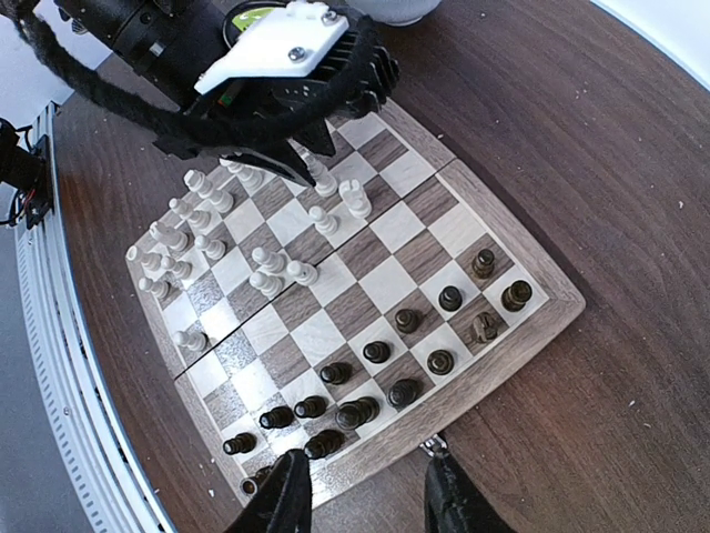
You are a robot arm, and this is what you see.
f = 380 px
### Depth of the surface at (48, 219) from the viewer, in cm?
42.2 cm.

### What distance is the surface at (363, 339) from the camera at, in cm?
25.1 cm.

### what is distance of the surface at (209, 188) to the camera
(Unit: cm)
30.8 cm.

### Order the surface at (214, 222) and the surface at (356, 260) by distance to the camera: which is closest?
The surface at (356, 260).

